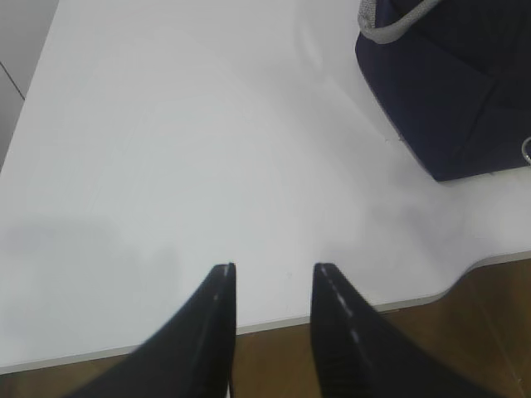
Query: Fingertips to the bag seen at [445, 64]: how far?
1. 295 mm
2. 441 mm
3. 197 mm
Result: 1
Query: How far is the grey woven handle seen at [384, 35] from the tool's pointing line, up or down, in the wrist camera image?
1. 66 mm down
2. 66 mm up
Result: 2
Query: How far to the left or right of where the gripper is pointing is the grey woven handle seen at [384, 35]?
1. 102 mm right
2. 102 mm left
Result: 1
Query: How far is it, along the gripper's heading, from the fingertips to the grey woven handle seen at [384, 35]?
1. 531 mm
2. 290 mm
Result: 2
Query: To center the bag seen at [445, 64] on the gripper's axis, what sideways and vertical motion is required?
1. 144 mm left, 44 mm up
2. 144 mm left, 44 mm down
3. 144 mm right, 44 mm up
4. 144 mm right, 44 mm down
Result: 3
